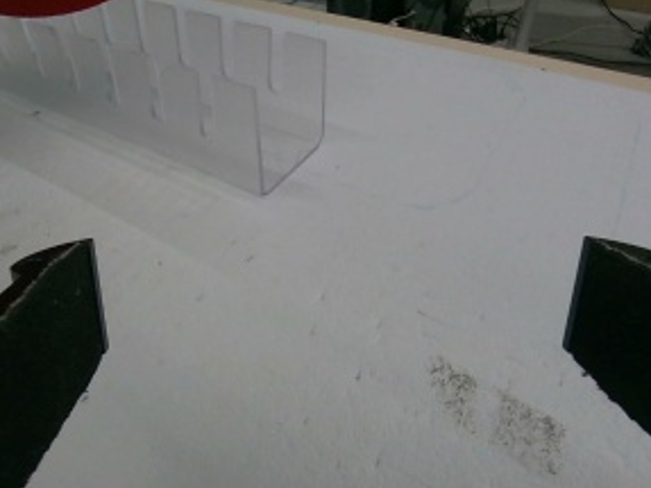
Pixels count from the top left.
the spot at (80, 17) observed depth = 36 centimeters
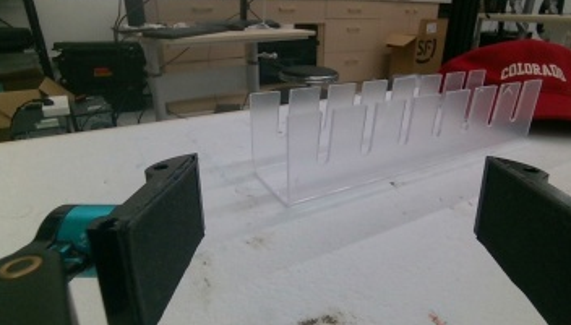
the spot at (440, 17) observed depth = 328 centimeters
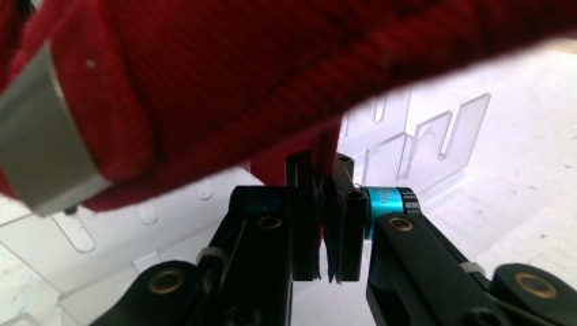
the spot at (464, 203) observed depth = 21 centimeters
